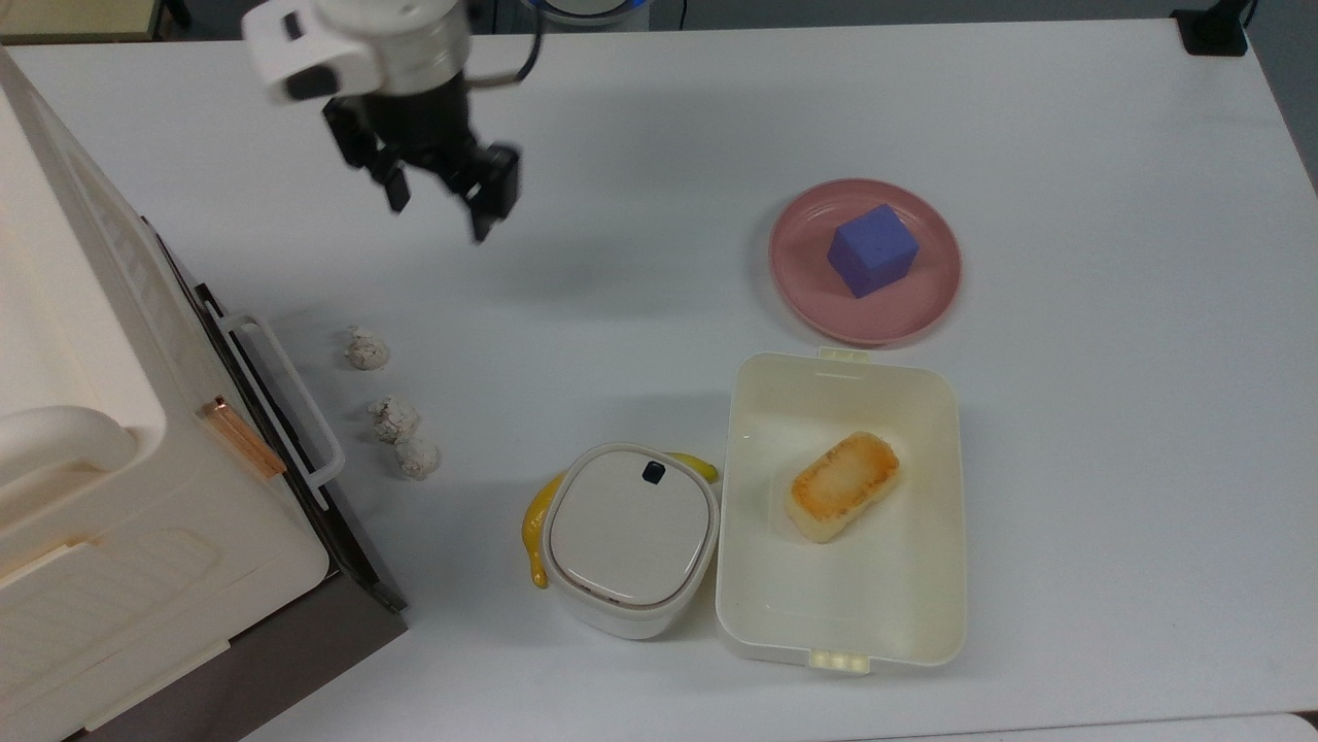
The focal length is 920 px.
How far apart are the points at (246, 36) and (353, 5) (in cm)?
8.2
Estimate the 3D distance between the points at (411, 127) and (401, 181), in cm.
13.7
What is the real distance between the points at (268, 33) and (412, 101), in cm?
8.6
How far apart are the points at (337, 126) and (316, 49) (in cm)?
13.8
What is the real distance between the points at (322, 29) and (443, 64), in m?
0.068
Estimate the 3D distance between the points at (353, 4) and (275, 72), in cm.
6.3
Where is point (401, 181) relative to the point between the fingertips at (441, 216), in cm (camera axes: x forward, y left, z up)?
-1.2, 2.8, 2.5
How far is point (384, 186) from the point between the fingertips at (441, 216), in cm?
5.0
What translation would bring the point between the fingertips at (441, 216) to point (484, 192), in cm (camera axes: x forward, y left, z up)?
-4.8, -4.3, 1.0
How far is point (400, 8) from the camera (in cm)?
49.8
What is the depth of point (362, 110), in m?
0.585
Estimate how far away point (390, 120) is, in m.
0.577
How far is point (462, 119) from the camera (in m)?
0.606
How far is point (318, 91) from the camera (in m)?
0.534
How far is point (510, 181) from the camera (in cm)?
64.5
